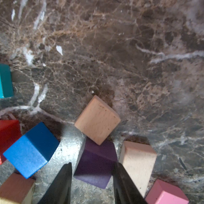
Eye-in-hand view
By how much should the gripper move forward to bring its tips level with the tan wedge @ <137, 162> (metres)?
Around 0.012 m.
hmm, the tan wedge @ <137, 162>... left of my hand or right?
Right.
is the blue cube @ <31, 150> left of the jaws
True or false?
True.
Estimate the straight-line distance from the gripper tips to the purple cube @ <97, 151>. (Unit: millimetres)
Around 14 mm.
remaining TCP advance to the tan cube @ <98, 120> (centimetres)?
Around 2.0 cm.
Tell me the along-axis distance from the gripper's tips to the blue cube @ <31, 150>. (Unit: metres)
Around 0.006 m.
